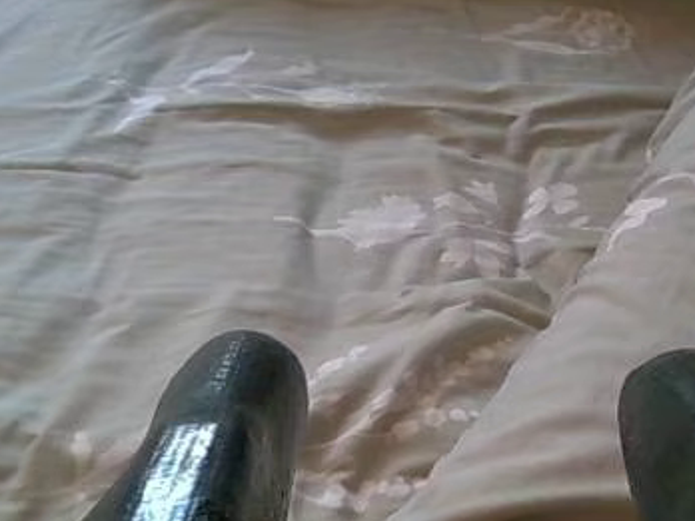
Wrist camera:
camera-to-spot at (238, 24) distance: 30.0 inches
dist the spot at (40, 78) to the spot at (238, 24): 7.0 inches
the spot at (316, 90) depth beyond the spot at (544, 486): 16.5 inches
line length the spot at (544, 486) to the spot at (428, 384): 7.3 inches
